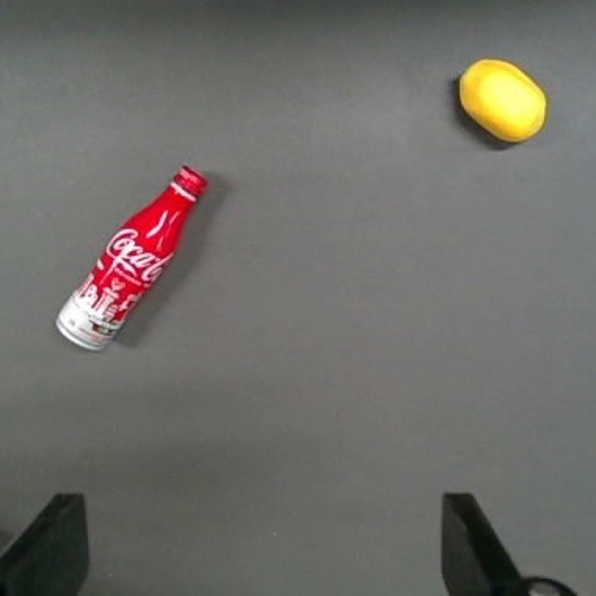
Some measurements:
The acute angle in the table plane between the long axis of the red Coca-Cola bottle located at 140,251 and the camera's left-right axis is 52°.
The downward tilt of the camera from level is 81°.
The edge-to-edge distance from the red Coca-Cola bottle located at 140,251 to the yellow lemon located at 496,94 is 9.3 inches.
